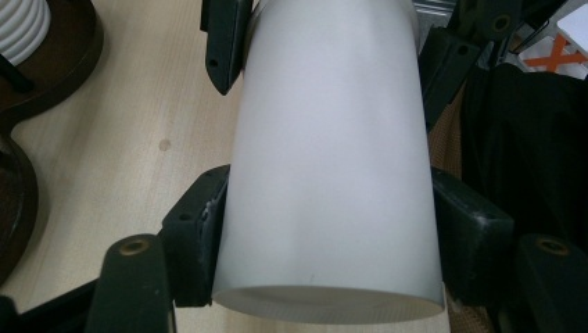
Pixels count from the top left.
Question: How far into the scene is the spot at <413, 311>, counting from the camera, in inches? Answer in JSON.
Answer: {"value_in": 2.9}

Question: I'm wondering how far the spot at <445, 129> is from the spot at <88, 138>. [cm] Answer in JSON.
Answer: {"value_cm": 27.6}

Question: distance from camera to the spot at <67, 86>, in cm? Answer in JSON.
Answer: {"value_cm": 15.6}

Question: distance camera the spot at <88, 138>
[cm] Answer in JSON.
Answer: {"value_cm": 15.3}

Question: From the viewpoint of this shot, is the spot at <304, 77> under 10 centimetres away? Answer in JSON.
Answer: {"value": true}

